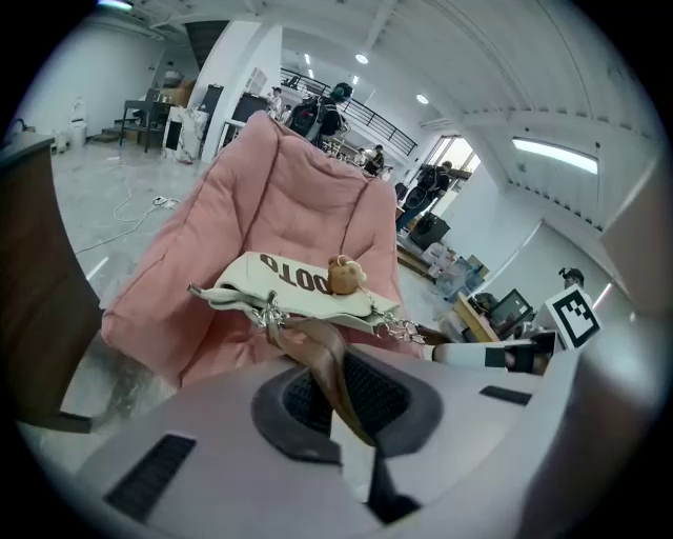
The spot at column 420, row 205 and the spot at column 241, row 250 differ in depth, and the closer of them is the spot at column 241, row 250.
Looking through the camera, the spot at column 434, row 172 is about 2.32 m away.
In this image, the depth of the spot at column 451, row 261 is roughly 2.72 m.
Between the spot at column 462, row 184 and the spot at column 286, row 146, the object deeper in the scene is the spot at column 462, row 184.
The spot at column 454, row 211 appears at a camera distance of 3.43 m.
